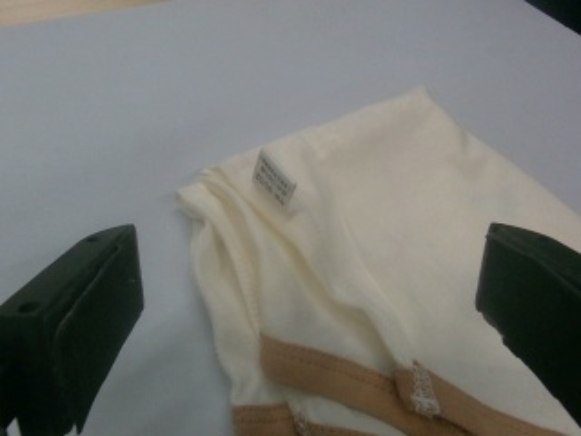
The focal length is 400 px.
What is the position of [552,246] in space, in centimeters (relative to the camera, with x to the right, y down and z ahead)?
(5.3, 0.6, 8.3)

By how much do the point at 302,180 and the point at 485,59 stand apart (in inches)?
7.74

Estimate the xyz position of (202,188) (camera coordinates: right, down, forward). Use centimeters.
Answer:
(-3.4, -1.1, 14.9)

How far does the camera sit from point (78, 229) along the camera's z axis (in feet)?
0.45

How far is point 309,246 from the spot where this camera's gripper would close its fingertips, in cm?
2.5

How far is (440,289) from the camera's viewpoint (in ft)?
0.49

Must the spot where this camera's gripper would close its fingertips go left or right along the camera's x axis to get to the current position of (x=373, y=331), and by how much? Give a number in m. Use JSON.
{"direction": "right", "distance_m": 0.023}

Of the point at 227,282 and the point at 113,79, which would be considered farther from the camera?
the point at 113,79

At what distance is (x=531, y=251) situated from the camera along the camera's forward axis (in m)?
0.08

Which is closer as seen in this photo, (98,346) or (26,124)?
(98,346)

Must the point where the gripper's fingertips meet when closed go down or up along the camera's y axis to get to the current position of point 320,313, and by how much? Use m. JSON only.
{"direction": "down", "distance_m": 0.023}

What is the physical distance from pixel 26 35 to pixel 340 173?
0.554ft

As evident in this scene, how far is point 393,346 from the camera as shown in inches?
4.88

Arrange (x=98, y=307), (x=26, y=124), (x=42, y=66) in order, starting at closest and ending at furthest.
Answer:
1. (x=98, y=307)
2. (x=26, y=124)
3. (x=42, y=66)

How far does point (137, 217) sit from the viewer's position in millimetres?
145

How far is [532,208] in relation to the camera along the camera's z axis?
18.0 cm

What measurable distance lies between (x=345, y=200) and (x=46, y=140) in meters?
0.12

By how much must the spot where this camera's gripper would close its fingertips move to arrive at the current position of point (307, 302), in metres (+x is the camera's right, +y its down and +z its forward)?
(0.002, 0.019, 0.012)

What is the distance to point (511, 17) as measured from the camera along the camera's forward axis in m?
0.32

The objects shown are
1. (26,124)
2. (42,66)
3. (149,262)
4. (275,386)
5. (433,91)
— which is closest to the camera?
(275,386)

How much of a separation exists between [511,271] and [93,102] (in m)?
0.17

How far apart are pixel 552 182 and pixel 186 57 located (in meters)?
0.20

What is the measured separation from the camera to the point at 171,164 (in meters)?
0.16

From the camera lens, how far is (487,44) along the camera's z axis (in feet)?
0.93

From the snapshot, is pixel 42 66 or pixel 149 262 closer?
pixel 149 262

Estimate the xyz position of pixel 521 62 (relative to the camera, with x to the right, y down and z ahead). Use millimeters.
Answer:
(158, -107, 278)

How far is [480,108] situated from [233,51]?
14.7cm
